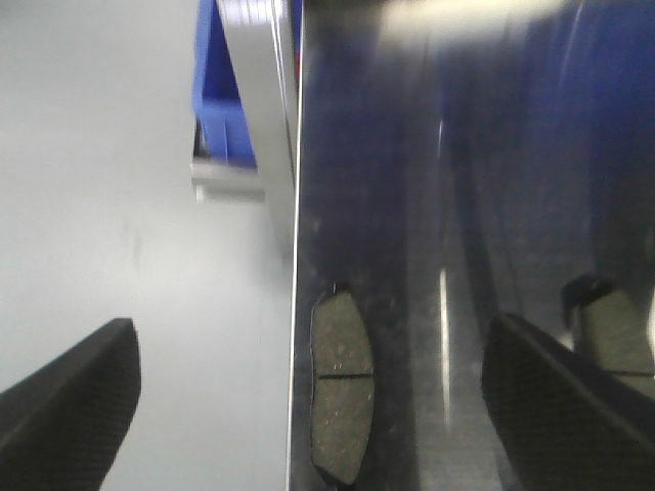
Point <516, 336> or point <252, 128>, which one's closer?
Point <516, 336>
Of point <614, 96> and point <603, 328>, which one is farther from the camera?
Point <614, 96>
I need to know: is point <637, 353> nearer the camera than point <76, 365> is?
No
